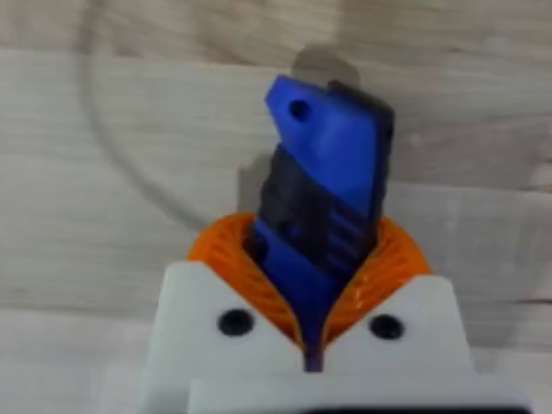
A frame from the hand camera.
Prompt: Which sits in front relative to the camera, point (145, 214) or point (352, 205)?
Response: Point (352, 205).

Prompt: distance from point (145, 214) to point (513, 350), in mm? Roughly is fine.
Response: Roughly 202 millimeters.

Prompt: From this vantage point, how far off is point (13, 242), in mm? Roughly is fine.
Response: Roughly 237 millimeters.

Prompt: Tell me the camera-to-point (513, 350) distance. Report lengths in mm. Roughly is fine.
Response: Roughly 248 millimeters.

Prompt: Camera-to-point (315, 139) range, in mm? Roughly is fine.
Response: Roughly 167 millimeters.

